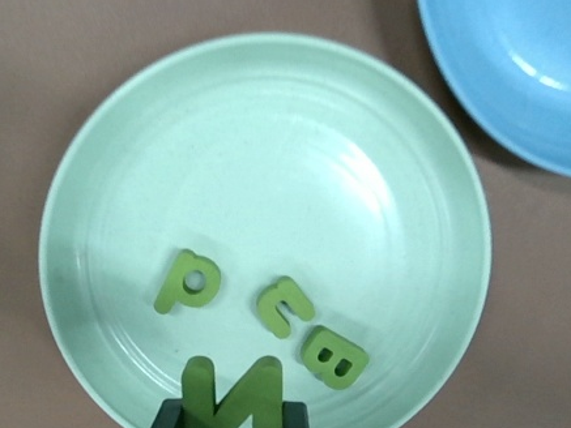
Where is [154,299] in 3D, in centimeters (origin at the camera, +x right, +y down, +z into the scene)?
(-6.3, 4.1, 23.8)

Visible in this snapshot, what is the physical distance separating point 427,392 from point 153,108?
0.596 feet

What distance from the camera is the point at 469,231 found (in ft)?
0.77

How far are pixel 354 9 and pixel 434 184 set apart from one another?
8.7 centimetres

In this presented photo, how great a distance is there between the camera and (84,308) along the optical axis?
225 mm

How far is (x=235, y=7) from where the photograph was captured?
231 millimetres

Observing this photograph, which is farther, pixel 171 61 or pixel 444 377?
pixel 444 377

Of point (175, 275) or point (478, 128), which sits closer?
point (175, 275)

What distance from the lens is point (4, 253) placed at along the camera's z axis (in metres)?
0.23

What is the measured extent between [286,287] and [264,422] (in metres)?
0.10

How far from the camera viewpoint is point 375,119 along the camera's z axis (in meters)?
0.23

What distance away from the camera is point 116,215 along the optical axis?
229 millimetres

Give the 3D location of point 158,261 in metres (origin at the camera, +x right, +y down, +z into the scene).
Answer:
(-0.060, 0.023, 0.237)

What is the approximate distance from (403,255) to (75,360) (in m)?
0.16

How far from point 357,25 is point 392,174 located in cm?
6.9

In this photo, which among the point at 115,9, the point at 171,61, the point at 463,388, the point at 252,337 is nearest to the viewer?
the point at 171,61

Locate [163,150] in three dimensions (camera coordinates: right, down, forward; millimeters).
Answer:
(-55, -28, 228)

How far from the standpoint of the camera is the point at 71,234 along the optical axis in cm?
21.6

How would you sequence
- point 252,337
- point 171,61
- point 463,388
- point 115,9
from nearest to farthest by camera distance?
point 171,61, point 115,9, point 252,337, point 463,388

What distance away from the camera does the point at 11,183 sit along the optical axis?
23.0cm

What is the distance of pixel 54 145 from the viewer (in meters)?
0.23

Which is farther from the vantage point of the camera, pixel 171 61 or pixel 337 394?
pixel 337 394

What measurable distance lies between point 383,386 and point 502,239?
96 mm
